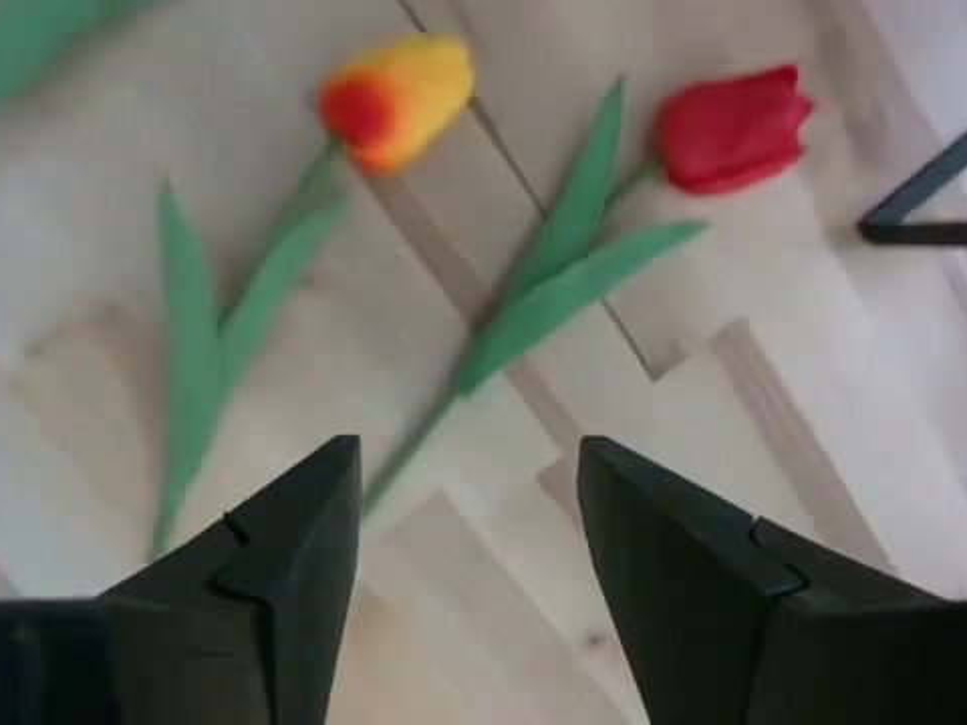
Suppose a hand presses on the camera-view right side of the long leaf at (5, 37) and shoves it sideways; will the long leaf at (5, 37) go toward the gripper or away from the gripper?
away from the gripper
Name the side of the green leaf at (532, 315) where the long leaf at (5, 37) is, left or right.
left
